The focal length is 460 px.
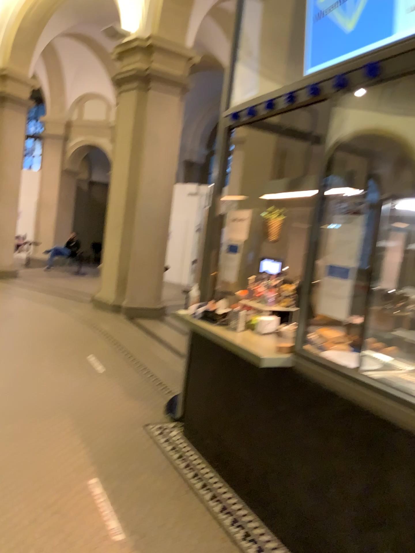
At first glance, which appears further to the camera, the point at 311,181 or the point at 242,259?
the point at 242,259

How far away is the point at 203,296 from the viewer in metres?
3.68

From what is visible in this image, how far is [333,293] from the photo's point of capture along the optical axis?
2.38 metres

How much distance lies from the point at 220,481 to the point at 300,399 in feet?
3.35

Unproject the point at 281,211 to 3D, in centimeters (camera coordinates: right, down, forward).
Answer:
(69, -55, 429)

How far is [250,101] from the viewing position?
120 inches

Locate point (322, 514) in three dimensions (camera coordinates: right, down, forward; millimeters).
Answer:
(545, 1152, 2178)

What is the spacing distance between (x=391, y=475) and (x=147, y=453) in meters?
1.88

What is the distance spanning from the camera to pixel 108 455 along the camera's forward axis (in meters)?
3.15

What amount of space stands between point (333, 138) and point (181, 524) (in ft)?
7.40

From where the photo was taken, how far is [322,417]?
2.24 metres

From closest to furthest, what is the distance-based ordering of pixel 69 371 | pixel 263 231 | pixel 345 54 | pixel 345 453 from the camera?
pixel 345 453
pixel 345 54
pixel 263 231
pixel 69 371

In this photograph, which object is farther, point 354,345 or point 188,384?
point 188,384

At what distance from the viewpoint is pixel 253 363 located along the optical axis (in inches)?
98.8

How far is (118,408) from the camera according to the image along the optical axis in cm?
400

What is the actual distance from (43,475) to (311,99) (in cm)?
270

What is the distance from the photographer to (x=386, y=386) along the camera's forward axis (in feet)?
6.36

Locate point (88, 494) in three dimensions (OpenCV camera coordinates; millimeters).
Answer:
(-687, 1306, 2682)

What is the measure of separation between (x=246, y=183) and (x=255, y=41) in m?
1.44

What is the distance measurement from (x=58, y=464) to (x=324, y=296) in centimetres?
200

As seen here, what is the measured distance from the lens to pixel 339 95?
2393mm

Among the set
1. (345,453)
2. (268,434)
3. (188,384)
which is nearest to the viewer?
(345,453)

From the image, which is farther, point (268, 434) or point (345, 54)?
point (345, 54)
